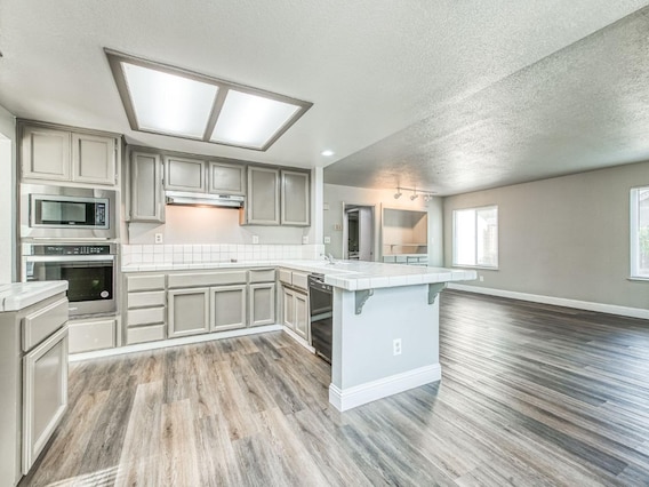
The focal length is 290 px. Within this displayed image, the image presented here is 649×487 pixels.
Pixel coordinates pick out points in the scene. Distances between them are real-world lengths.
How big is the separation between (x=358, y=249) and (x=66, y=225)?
5.13m

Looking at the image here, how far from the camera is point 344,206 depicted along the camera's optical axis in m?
6.44

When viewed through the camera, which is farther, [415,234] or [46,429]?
[415,234]

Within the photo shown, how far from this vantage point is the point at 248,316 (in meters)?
3.65

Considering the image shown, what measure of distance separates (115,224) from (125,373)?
1427mm

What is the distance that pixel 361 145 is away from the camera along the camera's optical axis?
338cm

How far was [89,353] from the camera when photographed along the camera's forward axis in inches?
116

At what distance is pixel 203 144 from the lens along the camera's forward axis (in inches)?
129

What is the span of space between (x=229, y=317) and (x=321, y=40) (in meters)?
2.98

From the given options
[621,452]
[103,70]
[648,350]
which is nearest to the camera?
[621,452]

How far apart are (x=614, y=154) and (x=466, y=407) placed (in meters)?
4.40

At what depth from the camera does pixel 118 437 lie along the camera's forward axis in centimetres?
177

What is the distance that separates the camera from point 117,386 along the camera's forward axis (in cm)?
238

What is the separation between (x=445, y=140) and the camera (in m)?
3.58

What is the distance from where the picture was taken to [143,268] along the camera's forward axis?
313cm

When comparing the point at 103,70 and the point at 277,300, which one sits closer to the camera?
the point at 103,70

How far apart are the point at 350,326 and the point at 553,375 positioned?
1.96 meters

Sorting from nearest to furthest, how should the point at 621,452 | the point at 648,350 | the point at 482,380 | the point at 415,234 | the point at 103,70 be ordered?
the point at 621,452 < the point at 103,70 < the point at 482,380 < the point at 648,350 < the point at 415,234

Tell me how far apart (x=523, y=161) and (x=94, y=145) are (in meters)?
5.57

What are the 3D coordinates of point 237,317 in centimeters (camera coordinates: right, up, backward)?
(-105, -89, -359)

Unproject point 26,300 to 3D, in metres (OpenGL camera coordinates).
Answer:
(-1.35, -0.26, -1.36)

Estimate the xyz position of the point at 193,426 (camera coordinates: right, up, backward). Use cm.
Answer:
(-81, -114, -185)

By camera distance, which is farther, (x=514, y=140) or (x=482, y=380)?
(x=514, y=140)
